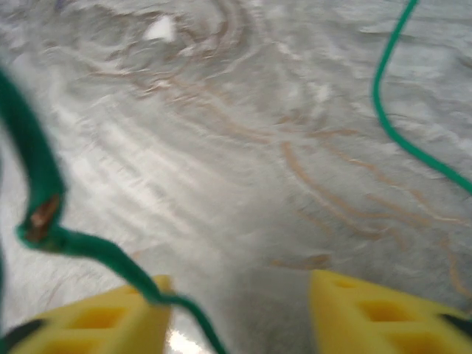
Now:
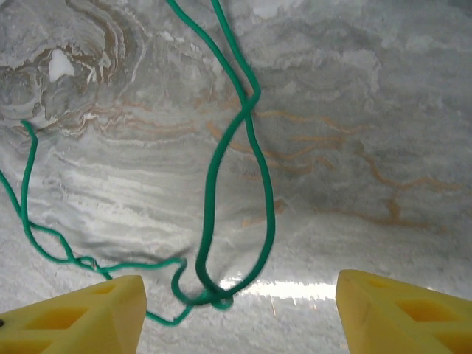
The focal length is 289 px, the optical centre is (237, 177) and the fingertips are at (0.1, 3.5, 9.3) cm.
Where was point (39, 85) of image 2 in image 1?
[130, 37]
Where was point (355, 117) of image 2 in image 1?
[452, 207]
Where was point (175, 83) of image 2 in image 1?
[269, 92]
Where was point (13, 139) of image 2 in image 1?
[72, 72]
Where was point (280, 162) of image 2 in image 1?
[346, 215]
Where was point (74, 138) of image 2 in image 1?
[135, 96]
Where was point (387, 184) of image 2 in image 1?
[462, 295]
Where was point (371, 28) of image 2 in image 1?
out of view
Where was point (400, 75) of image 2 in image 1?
out of view
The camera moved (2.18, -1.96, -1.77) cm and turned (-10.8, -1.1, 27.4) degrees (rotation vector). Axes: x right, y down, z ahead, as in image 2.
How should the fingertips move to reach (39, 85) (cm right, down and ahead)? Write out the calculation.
In image 1: (130, 37)
Lens distortion: small
Corrected for the turn = (130, 37) rotated by (10.8, 1.1, -27.4) degrees = (56, 39)
Shift in y = 39 - 85 = -46 px
Pixels from centre = 39 - 177 = -138 px
Depth = (focal length · move down - pixels from centre · move ahead) / shift = (289 · (-1.96) - (-138) · (-1.77)) / (-46) = (-566.44 - 244.26) / (-46) = -810.7 / (-46) = 17.6 cm
Right of the camera ≈ -12.2 cm
Down from the camera ≈ -5.7 cm
From the fingertips = (right, down, depth) - fingertips = (-12.2, -5.7, 17.6) - (0.1, 3.5, 9.3) = (-12.3, -9.2, 8.3) cm
Between the fingers? no
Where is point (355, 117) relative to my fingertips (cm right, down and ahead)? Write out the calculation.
In image 1: (452, 207)
Lens distortion: small
Corrected for the turn = (452, 207) rotated by (10.8, 1.1, -27.4) degrees = (444, 46)
Shift in x = 444 - 355 = 89 px
Pixels from centre = 444 - 237 = 207 px
Depth = (focal length · move right - pixels from centre · move ahead) / shift = (289 · 2.18 - 207 · (-1.77)) / 89 = (630.02 - (-366.39)) / 89 = 996.41 / 89 = 11.2 cm
Right of the camera = (x - centre x) · depth / focal length = (355 - 237) · 11.2 / 289 = 4.6 cm
Down from the camera = (y - centre y) · depth / focal length = (117 - 177) · 11.2 / 289 = -2.3 cm
From the fingertips = (right, down, depth) - fingertips = (4.6, -2.3, 11.2) - (0.1, 3.5, 9.3) = (4.5, -5.8, 1.9) cm
Between the fingers? no
